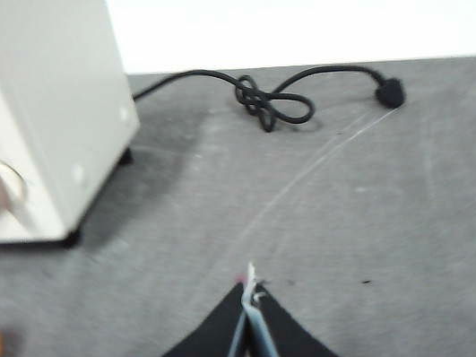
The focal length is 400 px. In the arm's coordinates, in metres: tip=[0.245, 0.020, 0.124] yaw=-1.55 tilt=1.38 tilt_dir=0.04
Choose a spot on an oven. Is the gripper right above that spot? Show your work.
Oven: pixel (38, 107)
Going straight down, the gripper lands: below the picture
Error right in the picture ~ -0.143 m
Error up in the picture ~ 0.173 m
Picture right, in the arm's axes = (cos(yaw), sin(yaw)) = (cos(-1.55), sin(-1.55)) = (0.021, -1.000)
Picture up, in the arm's axes = (-sin(yaw), cos(yaw)) = (1.000, 0.021)
Move = error right * picture right + error up * picture up = -0.143 * (0.021, -1.000) + 0.173 * (1.000, 0.021) = (0.170, 0.147) m
Target = tip + move = (0.245, 0.020) + (0.170, 0.147) = (0.415, 0.167) m
Distance to move = sqrt(0.170**2 + 0.147**2) = 0.225 m
Lined up (within 0.02 m)? 0.225 >= 0.02, so no
